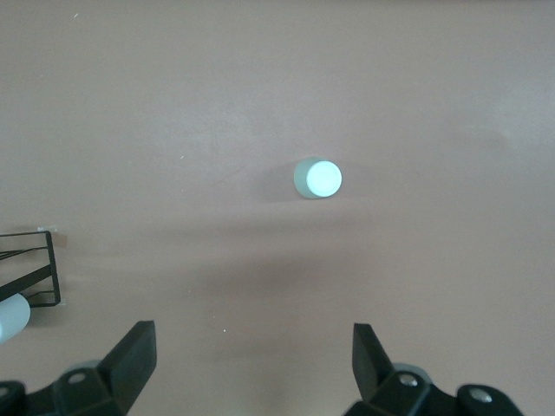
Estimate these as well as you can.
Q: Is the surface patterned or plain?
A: Plain, with faint shadows and small specks
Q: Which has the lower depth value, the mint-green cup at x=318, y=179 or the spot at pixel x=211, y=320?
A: Of the spot at pixel x=211, y=320 and the mint-green cup at x=318, y=179, the one nearer the lens is the mint-green cup at x=318, y=179.
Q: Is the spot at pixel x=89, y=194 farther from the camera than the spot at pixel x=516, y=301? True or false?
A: False
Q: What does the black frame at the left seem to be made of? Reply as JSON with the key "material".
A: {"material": "metal"}
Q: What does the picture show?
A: A robot gripper's two dark fingers are over a plain, light greyish-beige surface with a small pale mint cylindrical object near the middle and a black frame with another pale rounded object at the left edge.
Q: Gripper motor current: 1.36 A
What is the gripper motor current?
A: 1.36 A
